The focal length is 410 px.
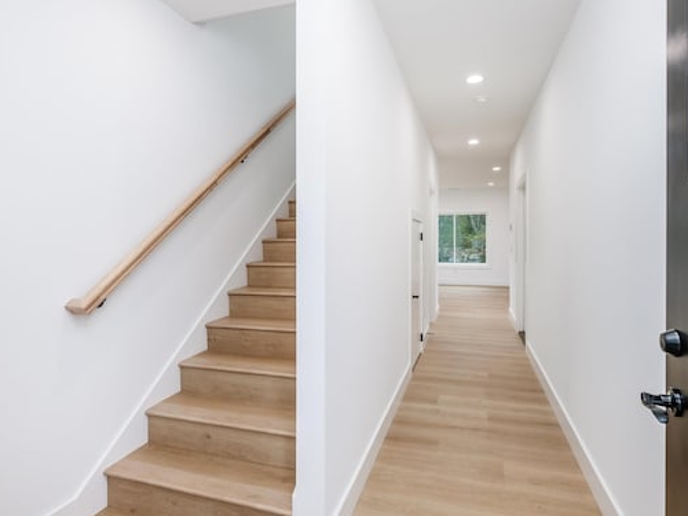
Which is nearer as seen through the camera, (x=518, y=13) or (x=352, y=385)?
(x=352, y=385)

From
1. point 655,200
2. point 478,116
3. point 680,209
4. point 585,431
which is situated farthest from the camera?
point 478,116

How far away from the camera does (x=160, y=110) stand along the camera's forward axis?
233cm

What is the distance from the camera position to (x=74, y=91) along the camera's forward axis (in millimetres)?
1850

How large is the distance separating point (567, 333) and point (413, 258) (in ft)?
5.32

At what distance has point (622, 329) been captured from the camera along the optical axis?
163 cm

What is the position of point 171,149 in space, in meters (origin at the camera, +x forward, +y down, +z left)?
(2.40, -0.62, 0.98)

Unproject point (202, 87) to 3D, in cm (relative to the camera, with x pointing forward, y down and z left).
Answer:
(266, -107, 88)

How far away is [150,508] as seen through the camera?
1.87 meters

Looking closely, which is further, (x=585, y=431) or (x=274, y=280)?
(x=274, y=280)

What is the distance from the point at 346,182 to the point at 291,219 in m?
1.84

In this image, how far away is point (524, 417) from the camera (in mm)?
2940

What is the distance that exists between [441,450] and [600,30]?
2.43 meters

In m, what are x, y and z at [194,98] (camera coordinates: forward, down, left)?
(2.59, -0.98, 0.91)

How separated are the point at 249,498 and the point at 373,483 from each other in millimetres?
710

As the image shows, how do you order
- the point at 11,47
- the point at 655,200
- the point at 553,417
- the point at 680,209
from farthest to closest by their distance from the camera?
the point at 553,417 > the point at 11,47 > the point at 655,200 > the point at 680,209

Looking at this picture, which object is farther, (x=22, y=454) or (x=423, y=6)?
(x=423, y=6)

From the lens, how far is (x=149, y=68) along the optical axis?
2.25 m

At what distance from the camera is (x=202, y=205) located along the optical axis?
267 centimetres

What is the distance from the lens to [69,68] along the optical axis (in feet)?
5.99

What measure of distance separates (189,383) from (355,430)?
3.45ft

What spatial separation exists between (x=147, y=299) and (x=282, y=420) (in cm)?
97

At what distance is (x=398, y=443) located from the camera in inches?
101
